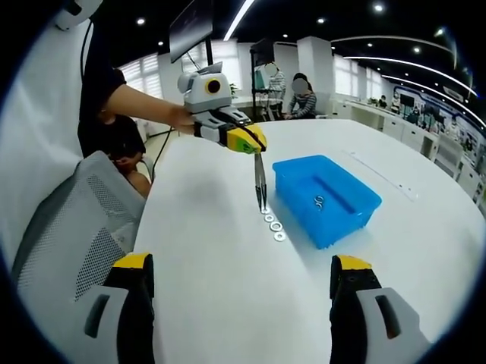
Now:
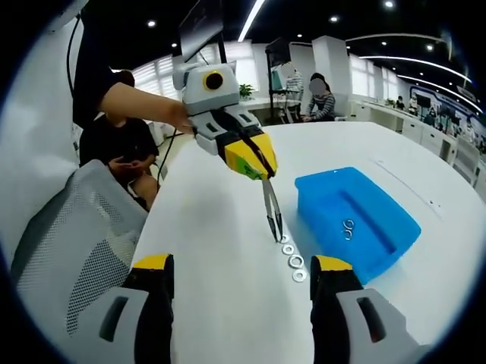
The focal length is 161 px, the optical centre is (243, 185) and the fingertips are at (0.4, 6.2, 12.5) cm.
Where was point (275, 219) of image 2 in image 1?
[261, 190]
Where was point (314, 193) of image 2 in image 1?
[289, 175]
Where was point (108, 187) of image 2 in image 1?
[111, 177]
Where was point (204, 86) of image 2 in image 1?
[206, 90]
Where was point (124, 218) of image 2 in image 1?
[125, 205]
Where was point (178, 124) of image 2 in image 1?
[176, 123]
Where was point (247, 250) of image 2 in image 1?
[236, 220]
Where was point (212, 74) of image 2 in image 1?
[212, 81]
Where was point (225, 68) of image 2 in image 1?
[221, 76]
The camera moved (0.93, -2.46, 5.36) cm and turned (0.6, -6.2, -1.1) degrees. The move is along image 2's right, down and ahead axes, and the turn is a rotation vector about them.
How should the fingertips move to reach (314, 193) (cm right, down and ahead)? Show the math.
Match in image 1: (289, 175)
Lens distortion: small
Without the rotation = (289, 175) rotated by (-0.6, 6.2, 1.1) degrees = (309, 177)
Parallax in y = 177 - 193 = -16 px
Pixels from centre = 177 - 185 = -8 px
Depth = (focal length * move down - pixels from centre * move ahead) / parallax = (161 * (-2.46) - (-8) * 5.36) / (-16) = (-396.06 - (-42.88)) / (-16) = -353.18 / (-16) = 22.1 cm
Right of the camera ~ 10.4 cm
Down from the camera ~ 1.3 cm
From the fingertips = (right, down, depth) - fingertips = (10.4, 1.3, 22.1) - (0.4, 6.2, 12.5) = (10.0, -4.9, 9.6) cm
If I closed now, would that point be between the fingertips? no
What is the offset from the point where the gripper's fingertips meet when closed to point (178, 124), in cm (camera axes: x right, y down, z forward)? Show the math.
Match in image 1: (176, 123)
Lens distortion: too large to triangulate
Estimated depth ~ 23.4 cm
Right of the camera ~ -10.6 cm
Down from the camera ~ -9.9 cm
From the fingertips = (right, down, depth) - fingertips = (-10.6, -9.9, 23.4) - (0.4, 6.2, 12.5) = (-11.0, -16.1, 10.9) cm
If I closed now, would that point be between the fingertips? no
